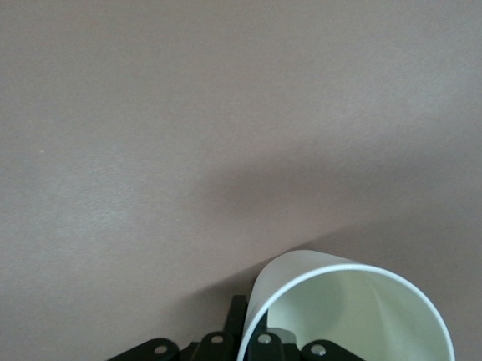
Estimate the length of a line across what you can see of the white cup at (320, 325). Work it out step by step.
Actual span ≈ 8.0 cm
Edges: (245, 325), (445, 325)
Span in the image = 445 − 245 = 200 px
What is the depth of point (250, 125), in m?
0.19
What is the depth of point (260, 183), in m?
0.19
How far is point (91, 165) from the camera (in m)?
0.18
